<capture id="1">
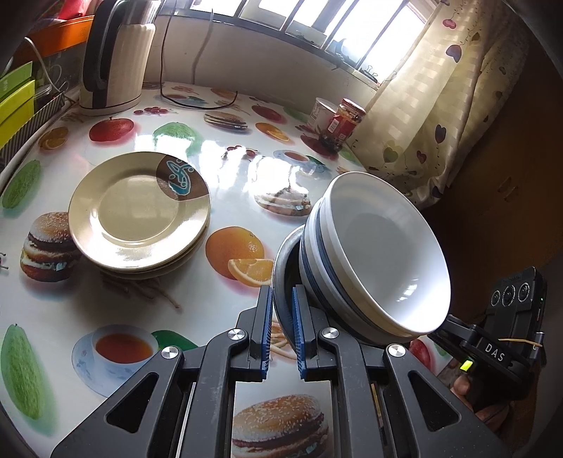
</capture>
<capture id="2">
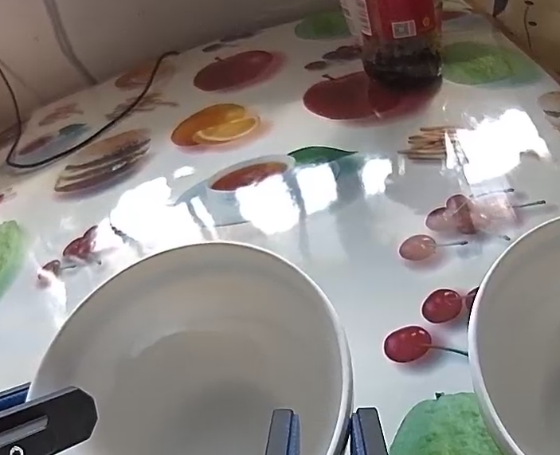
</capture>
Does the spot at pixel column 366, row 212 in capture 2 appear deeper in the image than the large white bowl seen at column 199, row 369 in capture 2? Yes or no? Yes.
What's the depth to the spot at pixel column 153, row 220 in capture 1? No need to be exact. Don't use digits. Seven inches.
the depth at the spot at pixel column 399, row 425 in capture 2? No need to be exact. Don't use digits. Seven inches.
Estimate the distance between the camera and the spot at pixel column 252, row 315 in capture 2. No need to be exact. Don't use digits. Six inches.
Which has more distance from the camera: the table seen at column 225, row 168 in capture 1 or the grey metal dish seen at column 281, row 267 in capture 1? The table.
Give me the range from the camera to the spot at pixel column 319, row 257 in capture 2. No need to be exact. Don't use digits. Ten inches.
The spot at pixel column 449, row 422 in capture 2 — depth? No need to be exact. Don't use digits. Seven inches.
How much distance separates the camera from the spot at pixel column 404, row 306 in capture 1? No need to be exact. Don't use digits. Five inches.
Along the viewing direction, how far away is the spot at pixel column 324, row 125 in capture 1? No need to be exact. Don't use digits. Twenty inches.
